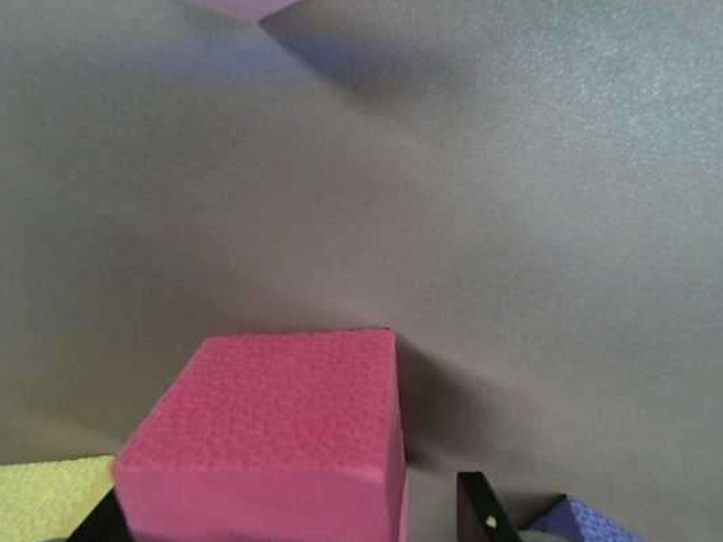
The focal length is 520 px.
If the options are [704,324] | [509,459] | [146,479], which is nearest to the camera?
[146,479]

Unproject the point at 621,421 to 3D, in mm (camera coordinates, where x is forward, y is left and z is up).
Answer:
(158, -78, -45)

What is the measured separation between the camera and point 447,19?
0.413 feet

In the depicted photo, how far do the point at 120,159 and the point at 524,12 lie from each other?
0.111 meters

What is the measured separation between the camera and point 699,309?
144 mm

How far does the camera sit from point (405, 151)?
0.449 feet

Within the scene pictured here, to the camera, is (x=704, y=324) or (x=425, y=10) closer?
(x=425, y=10)

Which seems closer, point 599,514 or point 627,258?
point 627,258

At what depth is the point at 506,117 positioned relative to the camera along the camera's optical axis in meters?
0.132

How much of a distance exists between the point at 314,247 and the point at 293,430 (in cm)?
5.5

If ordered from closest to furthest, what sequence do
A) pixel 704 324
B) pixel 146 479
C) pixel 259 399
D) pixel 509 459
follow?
pixel 146 479
pixel 259 399
pixel 704 324
pixel 509 459

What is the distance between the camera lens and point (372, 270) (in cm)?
14.9

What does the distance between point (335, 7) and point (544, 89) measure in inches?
2.13

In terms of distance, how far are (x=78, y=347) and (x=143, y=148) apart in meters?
0.071

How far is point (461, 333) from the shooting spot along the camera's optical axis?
0.153 m

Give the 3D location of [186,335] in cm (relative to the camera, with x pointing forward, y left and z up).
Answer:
(16.1, 5.5, -2.0)

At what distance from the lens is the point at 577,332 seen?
0.149 meters

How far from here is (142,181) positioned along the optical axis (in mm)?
145

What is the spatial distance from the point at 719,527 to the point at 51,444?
229 millimetres

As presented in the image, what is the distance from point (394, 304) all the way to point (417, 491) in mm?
69

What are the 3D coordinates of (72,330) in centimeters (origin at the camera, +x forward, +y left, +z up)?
(16.4, 9.4, -1.9)

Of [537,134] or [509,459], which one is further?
[509,459]

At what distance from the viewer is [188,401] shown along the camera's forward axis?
0.412ft
